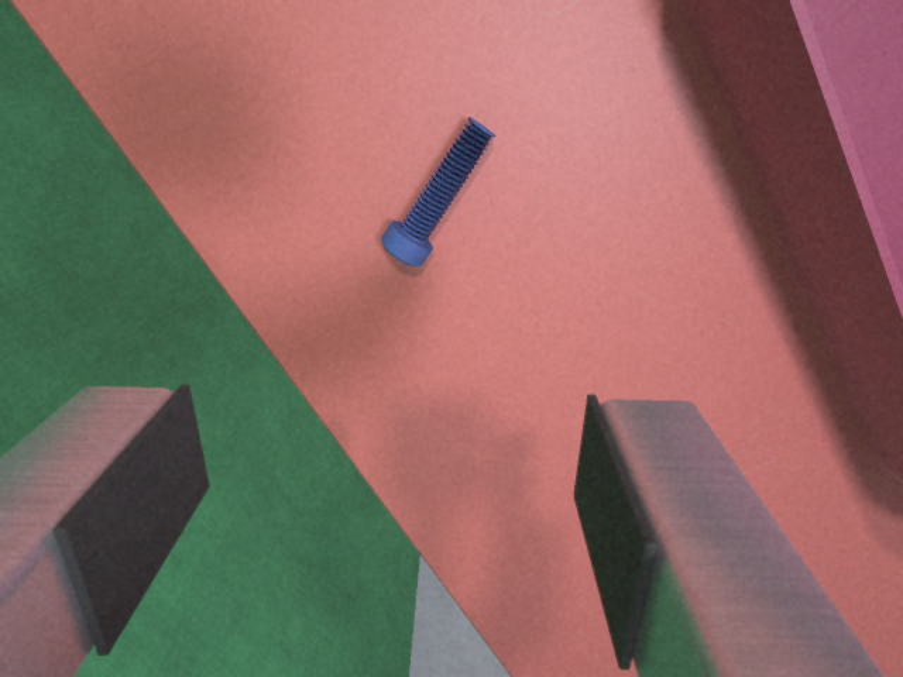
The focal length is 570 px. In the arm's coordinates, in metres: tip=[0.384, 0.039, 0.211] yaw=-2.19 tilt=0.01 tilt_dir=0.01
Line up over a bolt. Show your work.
Bolt: at (436, 198)
Going straight down, the gripper lands at: (435, 219)
Error right in the image ≈ 0.001 m
Error up in the image ≈ 0.009 m
Image right, in the arm's axes = (cos(yaw), sin(yaw)) = (cos(-2.19), sin(-2.19)) = (-0.580, -0.814)
Image up, in the arm's axes = (-sin(yaw), cos(yaw)) = (0.814, -0.580)
Move = error right × image right + error up × image up = 0.001 × (-0.580, -0.814) + 0.009 × (0.814, -0.580) = (0.007, -0.006) m
Goal = tip + move = (0.384, 0.039) + (0.007, -0.006) = (0.391, 0.033) m
Distance to move = √(0.007² + (-0.006)²) = 0.009 m
Lined up already (within 0.02 m)? 0.009 < 0.02, so yes
